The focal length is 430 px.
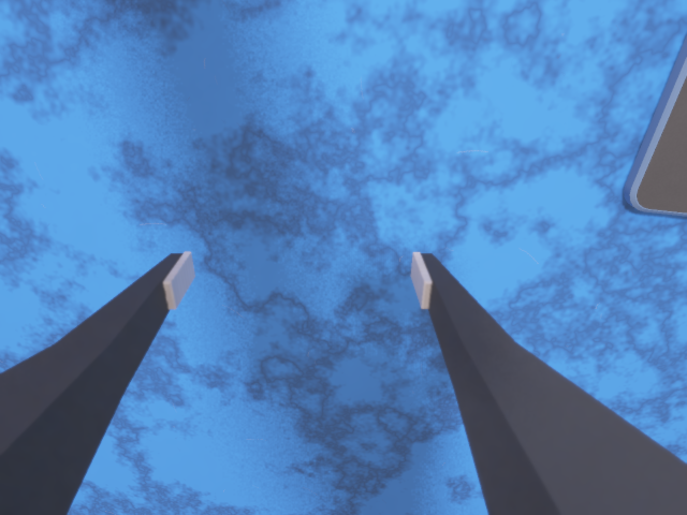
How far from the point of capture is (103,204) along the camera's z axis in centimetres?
21.0

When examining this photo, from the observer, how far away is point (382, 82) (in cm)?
17.9

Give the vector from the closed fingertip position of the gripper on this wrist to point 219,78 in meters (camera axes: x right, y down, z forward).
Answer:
(-0.039, -0.078, 0.037)

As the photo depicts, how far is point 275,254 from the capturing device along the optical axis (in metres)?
0.218

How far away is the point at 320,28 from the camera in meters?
0.171

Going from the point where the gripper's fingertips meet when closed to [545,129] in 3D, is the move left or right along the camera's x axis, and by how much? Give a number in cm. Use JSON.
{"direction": "right", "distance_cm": 10.1}

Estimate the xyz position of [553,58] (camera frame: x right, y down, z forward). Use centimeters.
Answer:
(8.4, -8.0, 17.2)

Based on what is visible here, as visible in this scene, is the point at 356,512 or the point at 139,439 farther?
the point at 356,512

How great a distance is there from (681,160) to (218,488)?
336mm

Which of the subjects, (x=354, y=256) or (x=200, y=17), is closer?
(x=200, y=17)

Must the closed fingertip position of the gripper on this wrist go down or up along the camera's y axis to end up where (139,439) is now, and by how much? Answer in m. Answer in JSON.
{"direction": "down", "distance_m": 0.120}

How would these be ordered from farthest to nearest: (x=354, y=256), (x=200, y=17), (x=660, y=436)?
(x=660, y=436), (x=354, y=256), (x=200, y=17)

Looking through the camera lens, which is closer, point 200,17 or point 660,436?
point 200,17

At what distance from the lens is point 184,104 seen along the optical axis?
7.34 inches

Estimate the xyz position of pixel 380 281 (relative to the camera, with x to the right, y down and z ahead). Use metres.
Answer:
(0.019, 0.013, 0.223)

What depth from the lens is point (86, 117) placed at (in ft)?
0.626

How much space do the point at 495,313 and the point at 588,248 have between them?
0.056 meters

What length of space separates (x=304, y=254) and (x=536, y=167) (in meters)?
0.116

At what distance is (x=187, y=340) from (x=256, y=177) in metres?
0.109

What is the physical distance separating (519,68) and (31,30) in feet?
0.658

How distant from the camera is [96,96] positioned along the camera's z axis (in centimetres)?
18.7

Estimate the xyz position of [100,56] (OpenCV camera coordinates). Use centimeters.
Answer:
(-10.2, -8.4, 17.9)

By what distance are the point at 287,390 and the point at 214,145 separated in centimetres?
15.0

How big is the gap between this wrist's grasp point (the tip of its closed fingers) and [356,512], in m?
0.251

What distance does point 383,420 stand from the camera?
0.268 meters

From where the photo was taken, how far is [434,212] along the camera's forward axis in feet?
0.669

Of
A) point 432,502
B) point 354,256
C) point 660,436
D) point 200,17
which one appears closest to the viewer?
point 200,17
